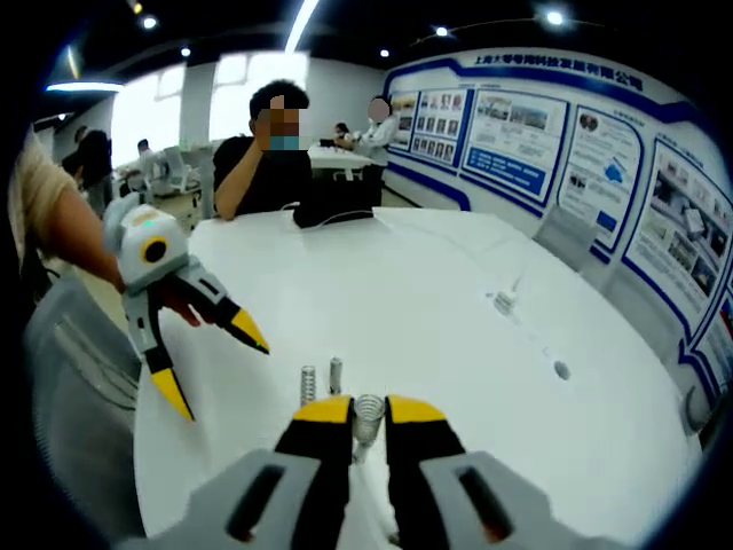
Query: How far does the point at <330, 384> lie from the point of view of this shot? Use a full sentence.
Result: The camera sees the point at <330, 384> at a depth of 23.5cm.
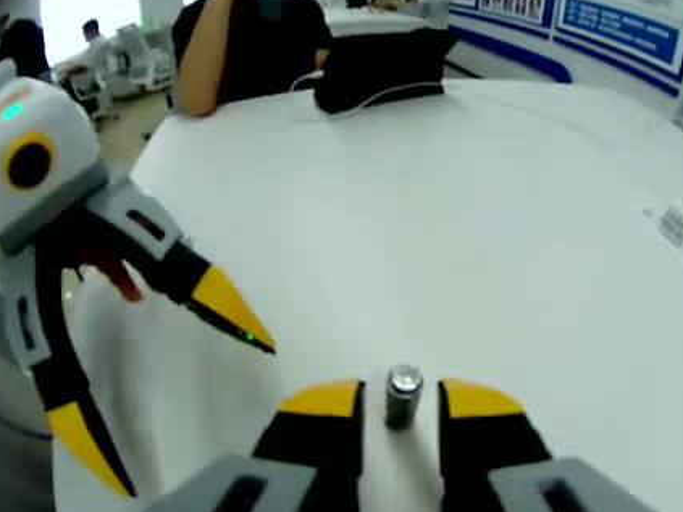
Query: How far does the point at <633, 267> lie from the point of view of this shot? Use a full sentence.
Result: The camera sees the point at <633, 267> at a depth of 22.0cm.
